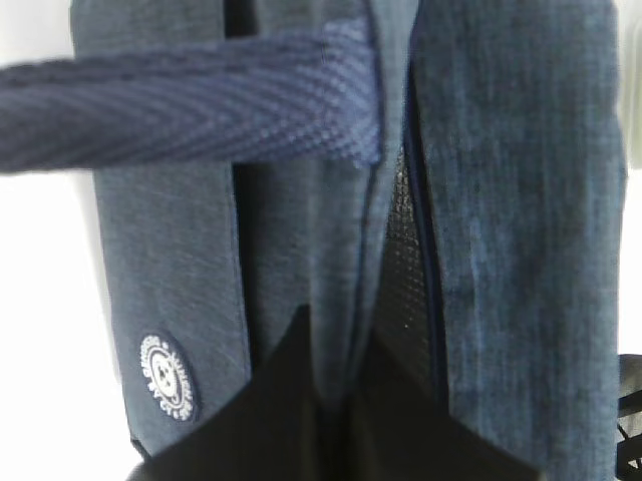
Comparing the surface at (69, 465) with the surface at (264, 455), the nearer to the camera is the surface at (264, 455).
For the surface at (61, 298) versus the surface at (392, 376), closer to the camera is the surface at (392, 376).
From the viewpoint of this photo, the surface at (101, 399) is 296 mm away.
The segment joining the surface at (69, 465) and the surface at (101, 399) has a length of 44 mm.
From where the picture was taken, the surface at (58, 446) is about 292 mm away.
In this image, the depth of the surface at (631, 21) is roughly 373 mm.
From the surface at (631, 21) to the surface at (392, 376) it is 403 mm.
In the real scene, the surface at (264, 455) and the surface at (58, 446) are separated by 292 mm, point to point.
